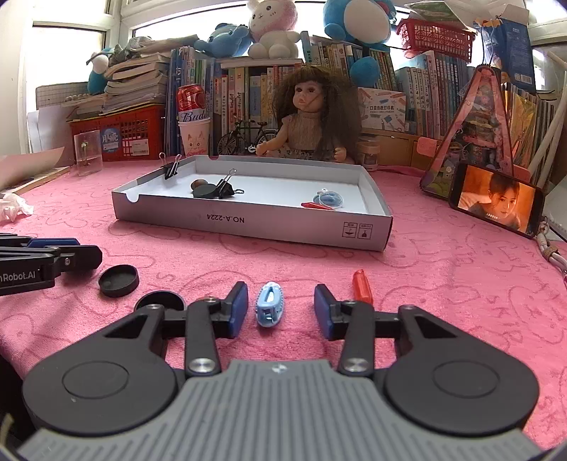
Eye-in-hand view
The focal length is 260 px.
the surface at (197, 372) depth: 0.053 m
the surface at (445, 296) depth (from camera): 0.173 m
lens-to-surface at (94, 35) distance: 0.610 m
